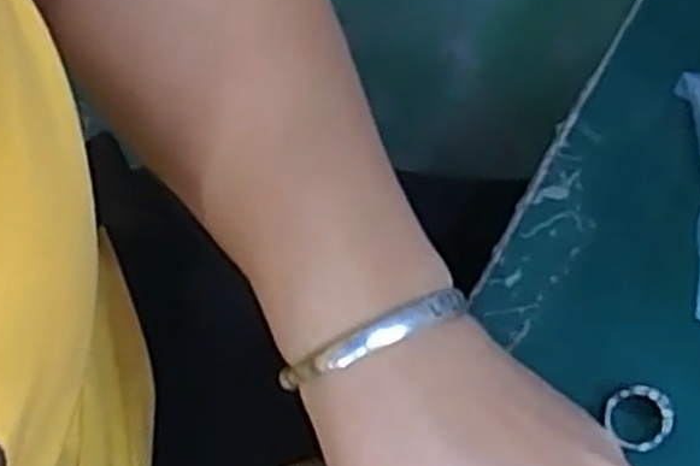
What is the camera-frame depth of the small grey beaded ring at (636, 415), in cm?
30.0
